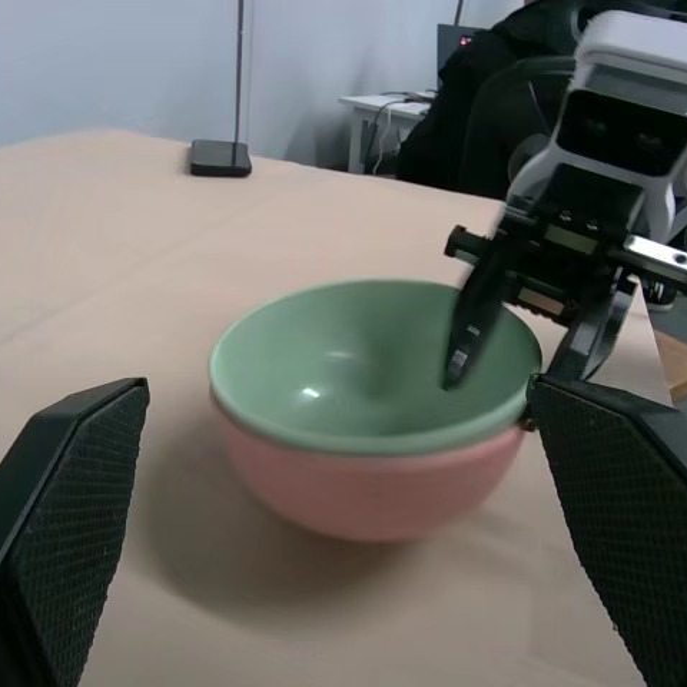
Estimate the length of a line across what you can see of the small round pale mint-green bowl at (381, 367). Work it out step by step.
True span ≈ 12.2 cm
Opposite edges: (211, 367), (538, 367)
Span in the image = 538 − 211 = 327 px
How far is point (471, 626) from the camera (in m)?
0.201
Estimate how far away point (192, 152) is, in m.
0.754
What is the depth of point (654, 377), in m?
0.337
